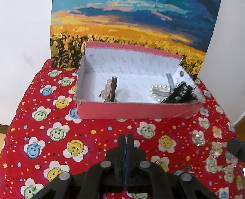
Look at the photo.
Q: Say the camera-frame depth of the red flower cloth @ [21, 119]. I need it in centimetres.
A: approximately 19.9 centimetres
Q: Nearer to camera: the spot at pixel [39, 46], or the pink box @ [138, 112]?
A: the pink box @ [138, 112]
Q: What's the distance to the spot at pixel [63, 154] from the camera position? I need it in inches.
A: approximately 7.0 inches
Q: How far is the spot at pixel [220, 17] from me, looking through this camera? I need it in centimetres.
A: approximately 30.8 centimetres
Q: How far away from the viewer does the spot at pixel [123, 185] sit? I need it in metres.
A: approximately 0.064 metres
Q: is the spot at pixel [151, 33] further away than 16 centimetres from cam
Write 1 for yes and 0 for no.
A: 1
